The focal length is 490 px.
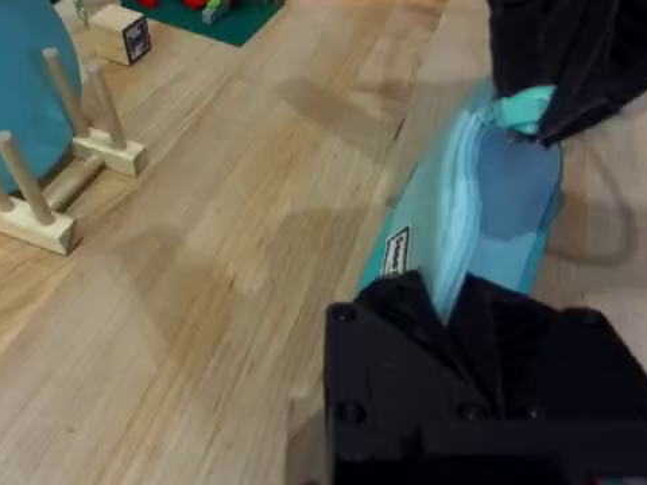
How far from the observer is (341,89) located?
15.13 inches

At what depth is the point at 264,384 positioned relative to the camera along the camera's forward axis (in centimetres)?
23.3

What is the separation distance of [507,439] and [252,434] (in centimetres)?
15.5

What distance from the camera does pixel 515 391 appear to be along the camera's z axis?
0.113 m

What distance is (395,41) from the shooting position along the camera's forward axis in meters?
0.436

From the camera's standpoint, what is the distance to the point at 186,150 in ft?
1.068

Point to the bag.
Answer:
[489,202]

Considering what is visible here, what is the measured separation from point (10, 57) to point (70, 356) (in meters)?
0.156

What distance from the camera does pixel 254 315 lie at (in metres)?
0.255

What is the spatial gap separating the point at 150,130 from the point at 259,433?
21.8 centimetres

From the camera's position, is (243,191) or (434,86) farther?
(434,86)

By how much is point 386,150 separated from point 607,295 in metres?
0.165

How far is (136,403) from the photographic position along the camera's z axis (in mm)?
221

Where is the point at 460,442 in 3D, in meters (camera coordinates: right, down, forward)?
(0.024, 0.035, 0.087)

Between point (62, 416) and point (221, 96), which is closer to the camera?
point (62, 416)

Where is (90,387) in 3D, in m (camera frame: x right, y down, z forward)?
(-0.107, 0.066, 0.223)

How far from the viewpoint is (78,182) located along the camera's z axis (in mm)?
289
